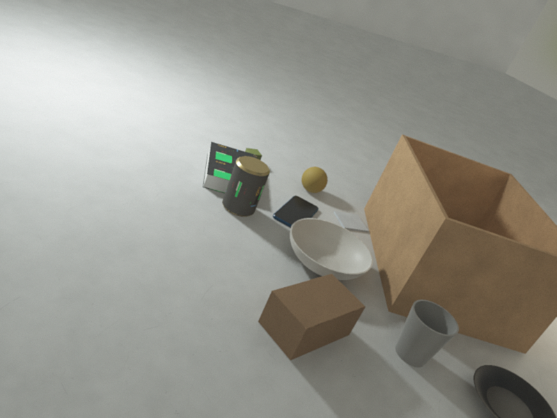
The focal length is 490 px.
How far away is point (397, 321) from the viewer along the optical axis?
0.928 m

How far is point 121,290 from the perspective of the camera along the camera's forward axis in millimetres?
750

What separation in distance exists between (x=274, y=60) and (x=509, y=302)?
1.707 m

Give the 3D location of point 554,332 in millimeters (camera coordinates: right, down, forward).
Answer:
(612, 274, 1096)

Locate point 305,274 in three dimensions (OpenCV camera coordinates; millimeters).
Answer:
(52, 125, 953)

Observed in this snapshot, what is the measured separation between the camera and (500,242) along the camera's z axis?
0.860m

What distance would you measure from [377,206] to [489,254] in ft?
1.189

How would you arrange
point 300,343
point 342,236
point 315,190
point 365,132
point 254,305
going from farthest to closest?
point 365,132, point 315,190, point 342,236, point 254,305, point 300,343

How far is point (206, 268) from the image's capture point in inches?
33.98

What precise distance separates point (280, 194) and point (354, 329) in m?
0.433

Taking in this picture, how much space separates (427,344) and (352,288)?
0.666 ft

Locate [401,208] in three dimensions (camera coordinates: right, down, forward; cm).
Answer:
(26.0, -0.1, 104.5)

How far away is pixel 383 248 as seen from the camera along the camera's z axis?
1.073 m

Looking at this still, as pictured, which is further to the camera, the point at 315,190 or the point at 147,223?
the point at 315,190

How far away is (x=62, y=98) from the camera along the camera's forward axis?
1.223 metres

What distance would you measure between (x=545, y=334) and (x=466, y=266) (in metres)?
0.353

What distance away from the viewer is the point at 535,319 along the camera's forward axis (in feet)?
3.087

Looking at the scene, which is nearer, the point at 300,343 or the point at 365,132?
the point at 300,343

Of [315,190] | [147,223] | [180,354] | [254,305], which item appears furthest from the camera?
[315,190]

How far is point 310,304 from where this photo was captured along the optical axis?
2.519 feet

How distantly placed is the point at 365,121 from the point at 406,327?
129.6 cm

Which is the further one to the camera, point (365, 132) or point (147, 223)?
point (365, 132)

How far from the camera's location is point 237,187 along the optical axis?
101.4cm
